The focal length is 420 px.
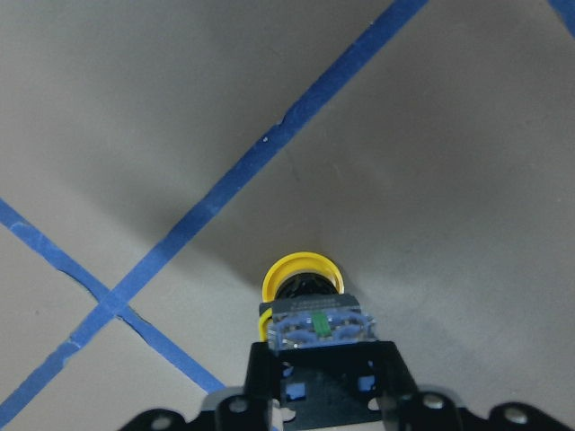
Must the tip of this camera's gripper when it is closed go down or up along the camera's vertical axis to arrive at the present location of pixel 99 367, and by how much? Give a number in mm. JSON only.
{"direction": "down", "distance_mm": 20}

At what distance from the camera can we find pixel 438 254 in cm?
20.1

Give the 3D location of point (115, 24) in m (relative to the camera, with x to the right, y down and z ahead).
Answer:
(-0.073, -0.080, 0.173)

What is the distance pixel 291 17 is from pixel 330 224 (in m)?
0.092

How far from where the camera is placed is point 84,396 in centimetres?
21.9

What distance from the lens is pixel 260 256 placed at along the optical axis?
200mm

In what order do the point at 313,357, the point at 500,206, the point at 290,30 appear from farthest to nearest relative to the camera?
the point at 500,206 → the point at 290,30 → the point at 313,357

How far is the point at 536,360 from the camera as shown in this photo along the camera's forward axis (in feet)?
0.711

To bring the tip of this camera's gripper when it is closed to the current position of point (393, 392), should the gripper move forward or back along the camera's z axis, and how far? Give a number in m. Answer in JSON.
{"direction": "back", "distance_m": 0.038}

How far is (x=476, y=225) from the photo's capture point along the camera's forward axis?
0.198 m

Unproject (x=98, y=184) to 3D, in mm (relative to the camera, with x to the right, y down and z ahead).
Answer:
(-88, -15, 191)

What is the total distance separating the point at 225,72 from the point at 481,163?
0.121m

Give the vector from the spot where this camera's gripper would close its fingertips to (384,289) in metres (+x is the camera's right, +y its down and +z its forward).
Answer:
(0.034, -0.022, 0.045)

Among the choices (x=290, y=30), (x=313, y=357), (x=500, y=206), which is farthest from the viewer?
(x=500, y=206)

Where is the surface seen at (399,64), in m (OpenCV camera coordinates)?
(0.047, -0.066, 0.179)

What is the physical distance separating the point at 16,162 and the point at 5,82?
1.36 inches

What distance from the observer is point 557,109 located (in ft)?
0.605

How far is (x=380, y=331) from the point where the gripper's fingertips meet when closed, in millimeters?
61

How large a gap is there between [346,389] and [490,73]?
14.4 cm

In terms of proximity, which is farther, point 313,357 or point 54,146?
point 54,146

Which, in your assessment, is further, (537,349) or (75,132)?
(537,349)

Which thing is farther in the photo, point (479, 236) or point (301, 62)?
point (479, 236)

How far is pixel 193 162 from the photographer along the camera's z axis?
0.618 ft

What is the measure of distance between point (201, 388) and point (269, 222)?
0.320 ft

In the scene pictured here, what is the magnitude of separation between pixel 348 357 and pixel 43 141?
6.28 inches

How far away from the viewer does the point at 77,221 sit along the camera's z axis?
195 millimetres

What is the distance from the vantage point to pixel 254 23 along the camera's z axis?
0.571 ft
